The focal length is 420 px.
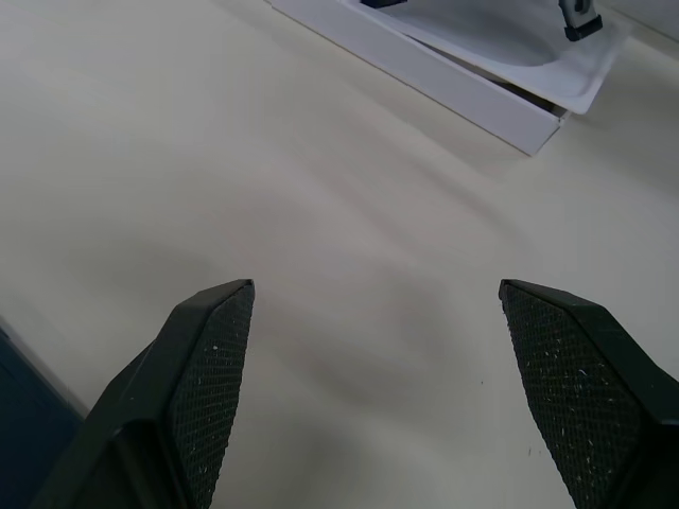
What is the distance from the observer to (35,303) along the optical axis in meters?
0.115

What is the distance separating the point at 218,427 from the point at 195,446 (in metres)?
0.010

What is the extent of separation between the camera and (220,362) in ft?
0.252

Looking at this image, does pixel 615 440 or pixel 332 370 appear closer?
pixel 615 440

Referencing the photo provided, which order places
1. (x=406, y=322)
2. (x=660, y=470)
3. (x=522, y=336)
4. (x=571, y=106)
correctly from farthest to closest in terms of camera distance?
1. (x=571, y=106)
2. (x=406, y=322)
3. (x=522, y=336)
4. (x=660, y=470)

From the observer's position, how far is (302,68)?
0.197 meters

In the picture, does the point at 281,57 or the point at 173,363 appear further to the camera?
the point at 281,57

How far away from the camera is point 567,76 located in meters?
0.197

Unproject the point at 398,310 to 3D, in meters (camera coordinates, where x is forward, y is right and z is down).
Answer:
(0.135, 0.019, 0.017)

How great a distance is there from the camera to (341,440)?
9.8cm

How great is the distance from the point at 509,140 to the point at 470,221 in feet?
0.188

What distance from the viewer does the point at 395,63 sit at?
0.202 metres

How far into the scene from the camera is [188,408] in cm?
6.2

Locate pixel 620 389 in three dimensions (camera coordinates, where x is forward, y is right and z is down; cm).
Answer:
(6.1, 4.1, 2.0)

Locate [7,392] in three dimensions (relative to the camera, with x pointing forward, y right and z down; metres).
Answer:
(0.105, -0.084, 0.035)

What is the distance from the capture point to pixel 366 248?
0.490 ft

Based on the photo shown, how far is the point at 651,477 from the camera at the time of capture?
57 mm

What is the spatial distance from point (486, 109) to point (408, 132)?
0.129 ft

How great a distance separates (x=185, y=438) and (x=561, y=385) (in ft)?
0.213

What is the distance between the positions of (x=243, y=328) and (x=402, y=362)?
1.97 inches

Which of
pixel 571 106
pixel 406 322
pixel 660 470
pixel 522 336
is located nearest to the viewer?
pixel 660 470

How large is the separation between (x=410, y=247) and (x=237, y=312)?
0.082 m

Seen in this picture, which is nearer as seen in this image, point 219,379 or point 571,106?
point 219,379
